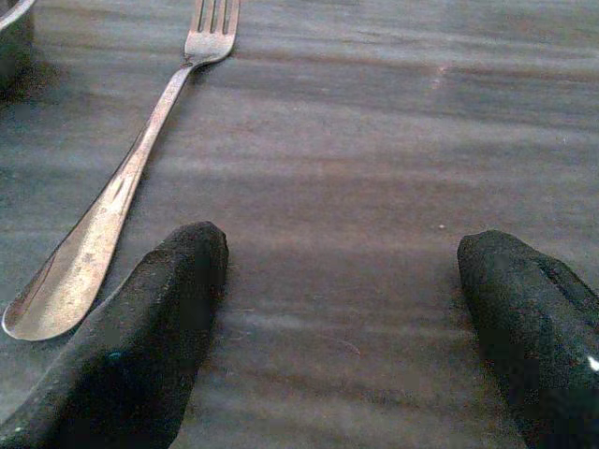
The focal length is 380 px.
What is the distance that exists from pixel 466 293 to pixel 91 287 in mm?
94

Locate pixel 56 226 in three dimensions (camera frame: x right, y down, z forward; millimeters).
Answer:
(-69, 2, 107)

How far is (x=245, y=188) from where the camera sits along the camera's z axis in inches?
4.66

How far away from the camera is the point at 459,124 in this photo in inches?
5.59

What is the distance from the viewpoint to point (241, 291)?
0.316ft

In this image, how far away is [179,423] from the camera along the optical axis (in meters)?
0.071

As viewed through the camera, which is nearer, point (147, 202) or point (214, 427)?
point (214, 427)

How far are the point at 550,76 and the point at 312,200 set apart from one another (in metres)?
0.130

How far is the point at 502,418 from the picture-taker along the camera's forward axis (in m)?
0.078

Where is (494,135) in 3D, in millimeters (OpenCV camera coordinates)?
(71, -30, 139)

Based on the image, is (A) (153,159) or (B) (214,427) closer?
(B) (214,427)

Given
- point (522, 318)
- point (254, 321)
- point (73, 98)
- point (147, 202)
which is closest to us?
point (522, 318)

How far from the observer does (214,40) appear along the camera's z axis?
0.574ft

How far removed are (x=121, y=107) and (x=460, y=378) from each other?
141mm

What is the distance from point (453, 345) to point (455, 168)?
0.063 meters

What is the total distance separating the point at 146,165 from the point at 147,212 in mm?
20

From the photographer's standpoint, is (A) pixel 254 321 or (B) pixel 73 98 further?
(B) pixel 73 98

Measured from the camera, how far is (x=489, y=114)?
0.480 feet

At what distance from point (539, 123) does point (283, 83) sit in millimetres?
100

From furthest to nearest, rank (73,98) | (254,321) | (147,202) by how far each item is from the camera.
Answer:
(73,98) → (147,202) → (254,321)

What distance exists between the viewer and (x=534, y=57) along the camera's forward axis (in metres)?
0.175

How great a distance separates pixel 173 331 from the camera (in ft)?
0.224

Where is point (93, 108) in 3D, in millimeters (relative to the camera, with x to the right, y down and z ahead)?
(-77, -41, 142)
